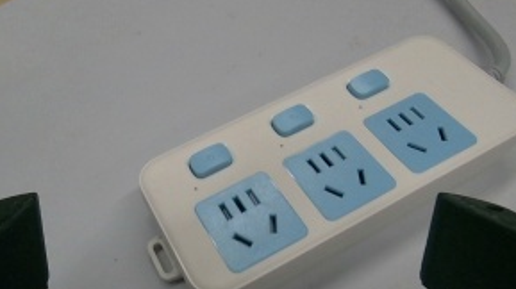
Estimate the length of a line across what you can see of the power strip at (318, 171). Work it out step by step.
Real size ≈ 17.6 cm
Edges: (150, 255), (499, 82)
Size in pixels = √((499 − 150)² + (255 − 82)²) = 390 px
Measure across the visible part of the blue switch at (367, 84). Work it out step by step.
Real size ≈ 1.9 cm
Edges: (350, 92), (385, 77)
Size in pixels = √((385 − 350)² + (92 − 77)²) = 38 px
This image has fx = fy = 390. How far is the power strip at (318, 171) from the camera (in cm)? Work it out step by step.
Distance = focal length × real size / size in pixels = 390 × 17.6 / 390 = 17.6 cm
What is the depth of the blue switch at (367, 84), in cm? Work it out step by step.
Distance = focal length × real size / size in pixels = 390 × 1.9 / 38 = 19.5 cm
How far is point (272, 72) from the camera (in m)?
0.232
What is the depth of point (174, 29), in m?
0.261
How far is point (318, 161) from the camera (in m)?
0.163
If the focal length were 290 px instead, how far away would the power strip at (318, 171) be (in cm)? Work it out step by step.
Distance = focal length × real size / size in pixels = 290 × 17.6 / 390 = 13.1 cm
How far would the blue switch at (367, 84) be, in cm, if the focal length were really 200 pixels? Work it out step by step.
Distance = focal length × real size / size in pixels = 200 × 1.9 / 38 = 10.0 cm
